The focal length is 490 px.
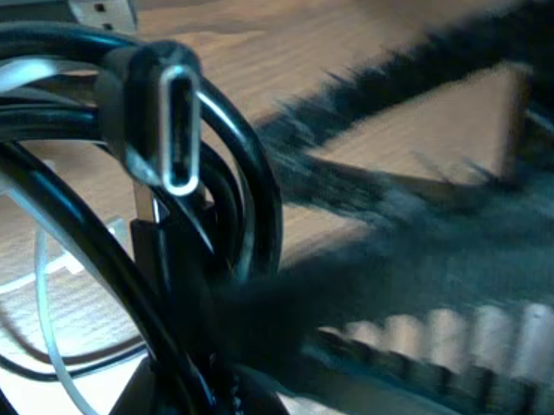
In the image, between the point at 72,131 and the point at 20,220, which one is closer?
the point at 72,131

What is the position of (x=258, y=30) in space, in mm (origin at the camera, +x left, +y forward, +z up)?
(12, 293, 106)

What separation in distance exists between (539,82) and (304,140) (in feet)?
0.16

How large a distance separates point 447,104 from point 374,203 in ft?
0.95

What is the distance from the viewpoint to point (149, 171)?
2.61 inches

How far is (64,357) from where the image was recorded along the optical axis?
22.7 cm

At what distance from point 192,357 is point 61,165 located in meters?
0.18

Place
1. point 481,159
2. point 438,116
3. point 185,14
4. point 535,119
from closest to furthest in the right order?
point 535,119 < point 185,14 < point 438,116 < point 481,159

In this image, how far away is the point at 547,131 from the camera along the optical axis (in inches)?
4.42

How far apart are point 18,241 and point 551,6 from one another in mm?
218

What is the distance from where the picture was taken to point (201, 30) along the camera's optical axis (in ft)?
0.90

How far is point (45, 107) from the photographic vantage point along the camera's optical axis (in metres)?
0.07

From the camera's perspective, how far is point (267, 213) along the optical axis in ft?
0.30

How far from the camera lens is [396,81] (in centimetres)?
10.6

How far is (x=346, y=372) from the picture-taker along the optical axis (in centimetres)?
7.0

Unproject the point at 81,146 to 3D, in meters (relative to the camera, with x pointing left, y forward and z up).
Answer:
(0.099, 0.234, 0.031)

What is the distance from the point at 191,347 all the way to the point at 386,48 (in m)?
0.31

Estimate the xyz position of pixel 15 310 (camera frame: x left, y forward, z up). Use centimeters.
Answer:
(12.5, 21.6, -5.0)

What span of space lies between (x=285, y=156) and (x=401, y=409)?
6.1cm

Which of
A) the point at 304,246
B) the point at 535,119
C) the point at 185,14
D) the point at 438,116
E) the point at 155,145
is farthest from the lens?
the point at 438,116

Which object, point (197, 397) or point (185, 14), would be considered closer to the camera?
point (197, 397)

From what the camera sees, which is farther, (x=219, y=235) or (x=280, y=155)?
(x=280, y=155)

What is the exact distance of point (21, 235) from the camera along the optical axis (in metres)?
0.22
